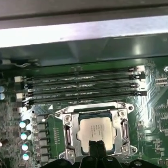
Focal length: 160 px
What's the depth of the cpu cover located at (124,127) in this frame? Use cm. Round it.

20

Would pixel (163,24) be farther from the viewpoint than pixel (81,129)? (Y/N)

N

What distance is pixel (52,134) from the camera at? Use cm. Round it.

21

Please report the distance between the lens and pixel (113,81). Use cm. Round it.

21

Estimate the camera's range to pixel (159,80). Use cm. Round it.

21

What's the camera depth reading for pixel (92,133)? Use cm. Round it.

20

